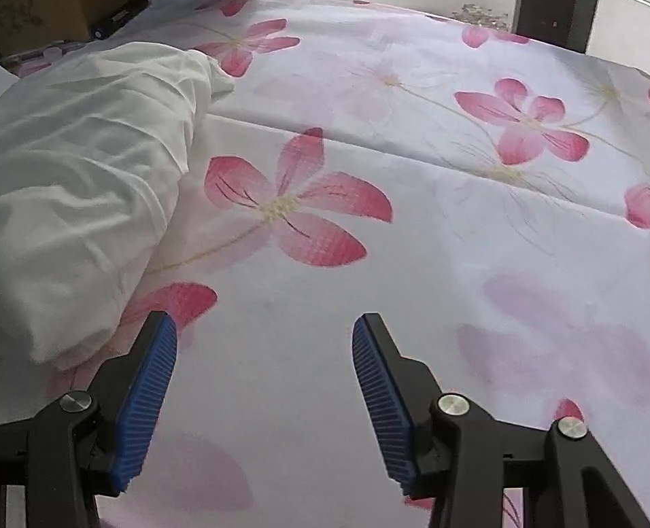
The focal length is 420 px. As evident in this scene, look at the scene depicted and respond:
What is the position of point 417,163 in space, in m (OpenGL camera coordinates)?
(0.054, 0.057, -0.235)

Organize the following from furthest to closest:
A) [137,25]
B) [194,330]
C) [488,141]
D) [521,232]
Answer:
[137,25] > [488,141] > [521,232] > [194,330]

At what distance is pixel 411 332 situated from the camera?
17.6 cm

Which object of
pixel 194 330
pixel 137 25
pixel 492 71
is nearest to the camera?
pixel 194 330

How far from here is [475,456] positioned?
0.226 feet

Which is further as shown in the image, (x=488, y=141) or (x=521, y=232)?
(x=488, y=141)

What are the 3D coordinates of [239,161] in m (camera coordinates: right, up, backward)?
(-0.050, 0.060, -0.238)

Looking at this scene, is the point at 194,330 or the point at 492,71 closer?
the point at 194,330

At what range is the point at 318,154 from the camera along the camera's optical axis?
24.1cm

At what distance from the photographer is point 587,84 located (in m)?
0.287

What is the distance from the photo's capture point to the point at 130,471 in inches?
2.72

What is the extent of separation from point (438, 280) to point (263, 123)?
151 mm

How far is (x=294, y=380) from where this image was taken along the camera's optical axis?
165mm

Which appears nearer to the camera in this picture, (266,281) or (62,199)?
(62,199)

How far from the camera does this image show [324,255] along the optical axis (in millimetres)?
200

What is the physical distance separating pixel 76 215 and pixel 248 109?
15.6 centimetres

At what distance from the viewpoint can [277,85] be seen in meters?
0.284

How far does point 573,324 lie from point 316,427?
0.413ft

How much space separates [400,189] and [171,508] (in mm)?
189

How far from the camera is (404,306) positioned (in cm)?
18.4

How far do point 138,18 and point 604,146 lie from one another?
47.5 cm

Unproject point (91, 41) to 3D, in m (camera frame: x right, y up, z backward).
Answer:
(-0.247, 0.238, -0.352)
